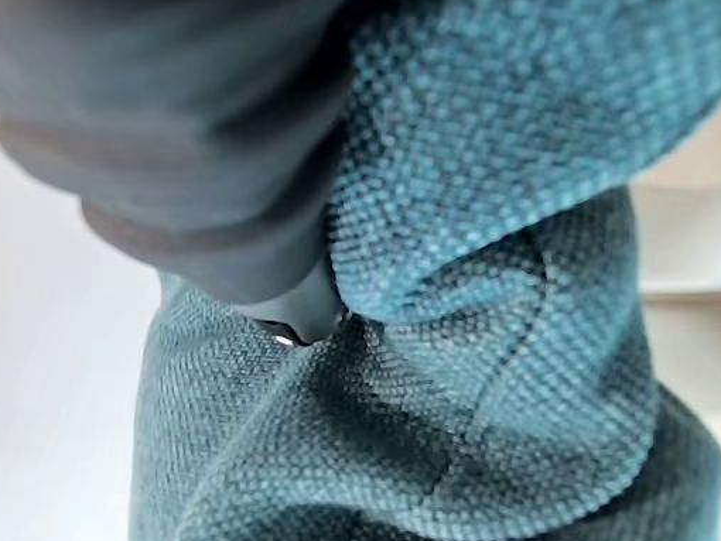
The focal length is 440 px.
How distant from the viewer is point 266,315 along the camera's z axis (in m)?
0.076

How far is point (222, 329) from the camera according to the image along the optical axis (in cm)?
10.1

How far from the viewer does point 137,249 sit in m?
0.065

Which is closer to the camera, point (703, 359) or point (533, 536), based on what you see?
point (533, 536)

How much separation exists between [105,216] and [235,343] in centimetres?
4.5

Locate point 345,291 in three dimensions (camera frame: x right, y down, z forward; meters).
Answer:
(-0.002, 0.004, 0.072)

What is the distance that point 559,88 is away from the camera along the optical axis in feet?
0.196

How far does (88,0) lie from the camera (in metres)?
0.042

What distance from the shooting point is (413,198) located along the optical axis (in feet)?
0.210

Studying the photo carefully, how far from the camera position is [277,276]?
0.225ft

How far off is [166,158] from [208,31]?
0.016 metres

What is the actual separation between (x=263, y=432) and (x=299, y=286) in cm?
2.8

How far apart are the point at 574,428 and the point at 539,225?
0.107 feet

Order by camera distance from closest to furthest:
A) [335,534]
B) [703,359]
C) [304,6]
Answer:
[304,6]
[335,534]
[703,359]

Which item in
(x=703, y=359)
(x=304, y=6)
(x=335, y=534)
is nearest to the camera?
(x=304, y=6)

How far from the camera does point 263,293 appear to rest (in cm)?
7.1

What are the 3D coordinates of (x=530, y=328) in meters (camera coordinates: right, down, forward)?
(0.025, 0.009, 0.068)

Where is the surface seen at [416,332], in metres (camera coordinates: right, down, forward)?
(0.009, 0.010, 0.072)

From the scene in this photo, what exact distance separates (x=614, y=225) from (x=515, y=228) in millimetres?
16

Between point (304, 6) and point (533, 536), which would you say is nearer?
point (304, 6)

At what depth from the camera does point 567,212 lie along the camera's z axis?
0.222ft

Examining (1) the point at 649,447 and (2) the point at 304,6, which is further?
(1) the point at 649,447

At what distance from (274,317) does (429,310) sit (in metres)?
0.027
